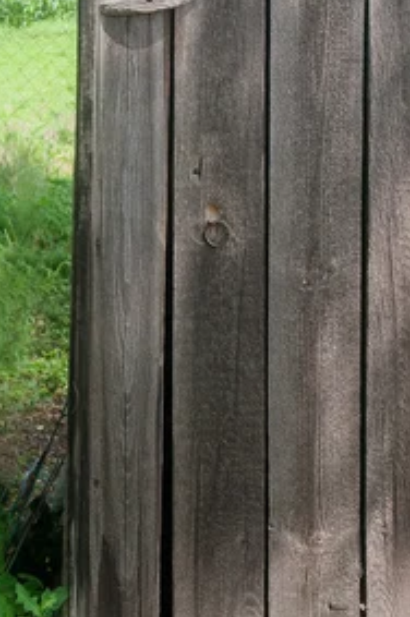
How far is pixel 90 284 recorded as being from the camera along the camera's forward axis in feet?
11.6

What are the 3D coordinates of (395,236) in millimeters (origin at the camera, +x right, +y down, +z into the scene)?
(505, -189, 3524)

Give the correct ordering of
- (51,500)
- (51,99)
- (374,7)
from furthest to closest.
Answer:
(51,99), (51,500), (374,7)

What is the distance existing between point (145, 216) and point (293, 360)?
1.80 feet

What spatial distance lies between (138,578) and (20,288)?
384 cm

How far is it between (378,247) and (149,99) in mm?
717

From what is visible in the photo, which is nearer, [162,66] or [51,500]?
[162,66]

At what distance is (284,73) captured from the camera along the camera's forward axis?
11.3 feet

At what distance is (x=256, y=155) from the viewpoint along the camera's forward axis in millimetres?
3493

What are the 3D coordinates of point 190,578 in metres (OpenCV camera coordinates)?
(-0.04, 0.72, 3.69)

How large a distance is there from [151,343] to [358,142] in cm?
76

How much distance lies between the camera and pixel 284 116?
347 cm

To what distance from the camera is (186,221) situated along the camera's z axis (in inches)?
138

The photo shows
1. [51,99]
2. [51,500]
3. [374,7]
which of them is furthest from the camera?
[51,99]

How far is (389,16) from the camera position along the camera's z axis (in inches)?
135

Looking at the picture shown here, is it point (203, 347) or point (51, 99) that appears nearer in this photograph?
point (203, 347)

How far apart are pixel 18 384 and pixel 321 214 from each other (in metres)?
3.24

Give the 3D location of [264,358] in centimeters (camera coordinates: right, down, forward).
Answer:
(16, 13, 358)

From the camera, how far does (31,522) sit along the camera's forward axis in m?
4.26

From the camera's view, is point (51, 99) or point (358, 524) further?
point (51, 99)

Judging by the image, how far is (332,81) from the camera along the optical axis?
346cm

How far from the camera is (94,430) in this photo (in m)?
3.61

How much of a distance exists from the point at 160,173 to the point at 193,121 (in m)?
0.16
